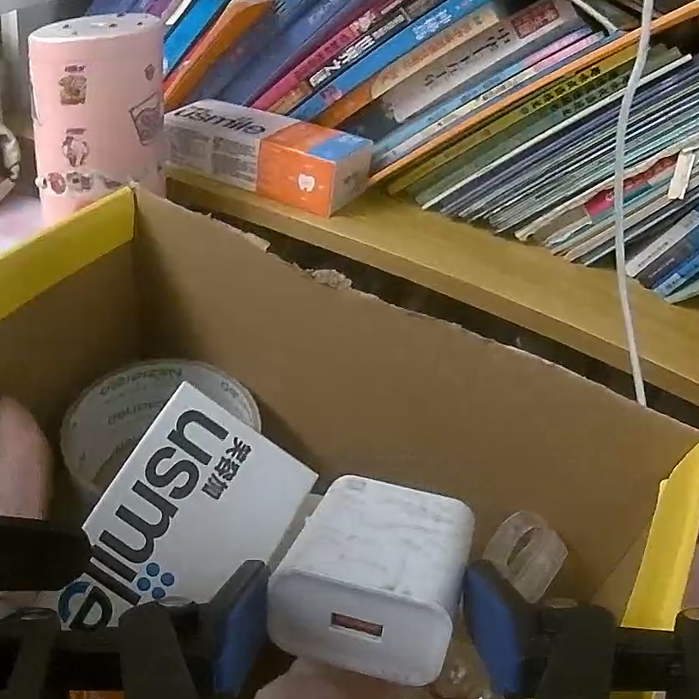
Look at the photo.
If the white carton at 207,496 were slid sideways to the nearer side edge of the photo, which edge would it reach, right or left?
Left.

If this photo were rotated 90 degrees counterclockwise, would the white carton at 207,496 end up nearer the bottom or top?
Bottom.

